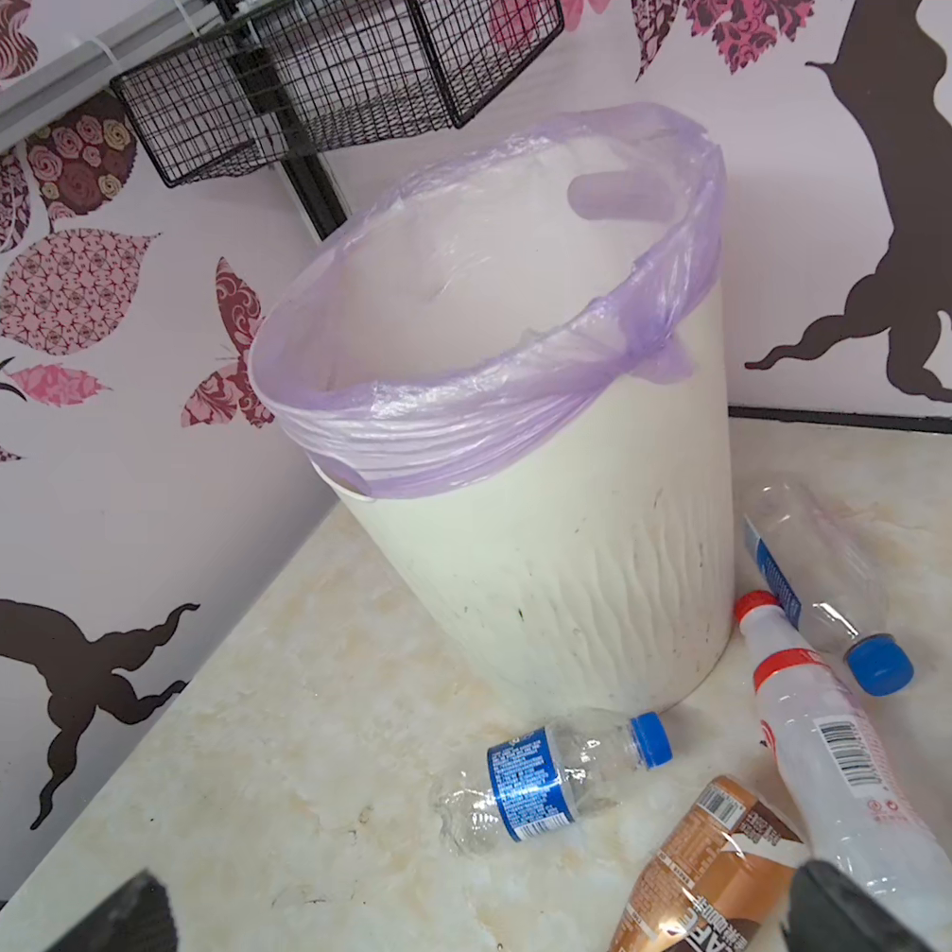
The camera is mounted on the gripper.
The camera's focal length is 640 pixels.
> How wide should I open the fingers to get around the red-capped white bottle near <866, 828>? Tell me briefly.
Approximately 2.2 inches.
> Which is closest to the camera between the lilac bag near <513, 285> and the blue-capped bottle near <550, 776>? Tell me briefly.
Looks like the blue-capped bottle.
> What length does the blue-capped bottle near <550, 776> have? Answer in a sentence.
It's 6.0 inches long.
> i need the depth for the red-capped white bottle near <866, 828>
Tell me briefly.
12.2 inches.
